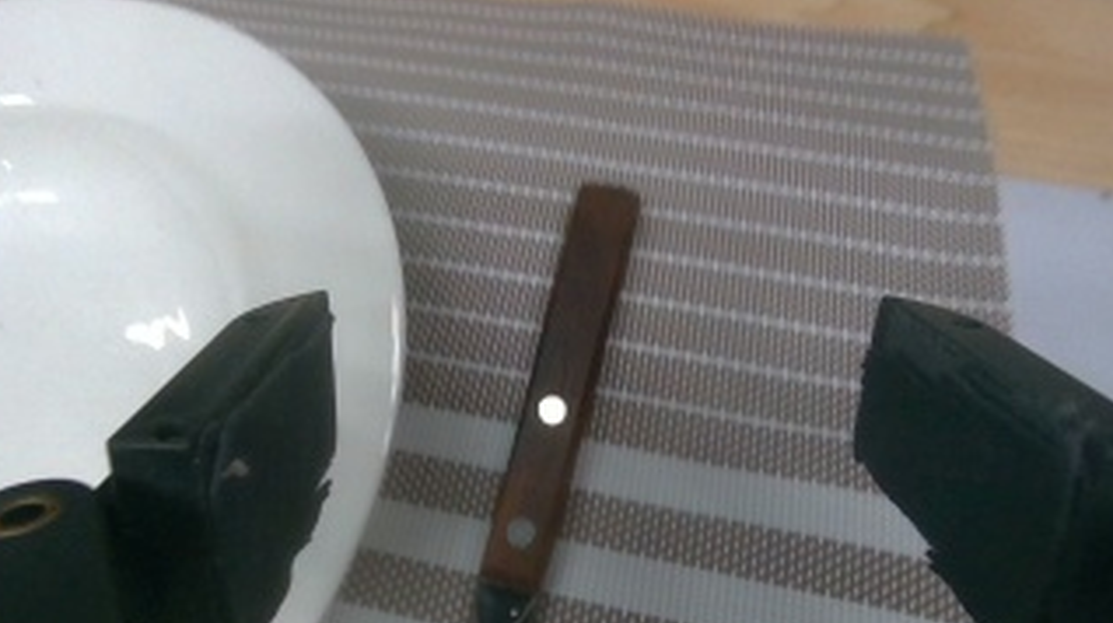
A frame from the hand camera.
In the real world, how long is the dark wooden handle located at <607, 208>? Around 9.6 cm, longest side.
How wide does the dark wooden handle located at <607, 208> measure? Approximately 1.2 cm.
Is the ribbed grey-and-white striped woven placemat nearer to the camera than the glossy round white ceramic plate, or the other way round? The closer one is the ribbed grey-and-white striped woven placemat.
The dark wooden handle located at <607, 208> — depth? Maybe 18.9 cm.
